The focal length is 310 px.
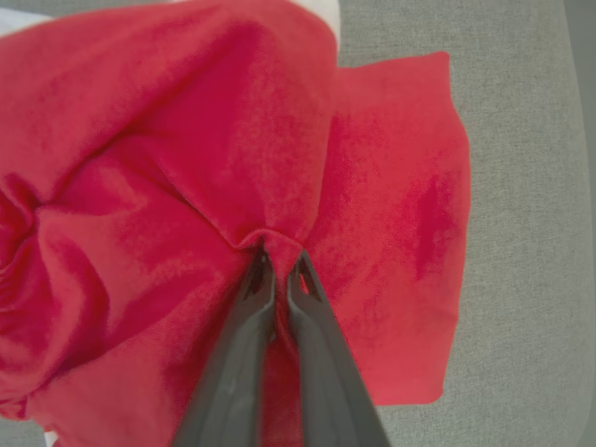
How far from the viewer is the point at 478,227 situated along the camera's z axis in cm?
17.3

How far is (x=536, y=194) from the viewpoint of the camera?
179 millimetres

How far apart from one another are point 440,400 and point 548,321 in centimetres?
8.0

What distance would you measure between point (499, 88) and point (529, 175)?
0.054 meters

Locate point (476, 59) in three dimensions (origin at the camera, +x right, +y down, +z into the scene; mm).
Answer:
(104, -96, 175)

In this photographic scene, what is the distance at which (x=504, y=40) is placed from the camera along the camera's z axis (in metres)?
0.179

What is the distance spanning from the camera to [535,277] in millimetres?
177

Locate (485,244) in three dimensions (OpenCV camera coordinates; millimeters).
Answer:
(107, 12, 173)

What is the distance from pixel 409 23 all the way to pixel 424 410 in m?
0.219

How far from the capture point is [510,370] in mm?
174

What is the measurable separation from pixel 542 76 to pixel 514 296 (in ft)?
0.444

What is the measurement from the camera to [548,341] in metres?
0.177

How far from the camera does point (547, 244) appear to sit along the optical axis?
179 millimetres

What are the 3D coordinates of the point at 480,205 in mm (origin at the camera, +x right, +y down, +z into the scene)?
(103, -10, 173)

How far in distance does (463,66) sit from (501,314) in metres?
0.145

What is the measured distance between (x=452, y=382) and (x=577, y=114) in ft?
0.599

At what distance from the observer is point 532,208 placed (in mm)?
178

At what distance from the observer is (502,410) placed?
173mm
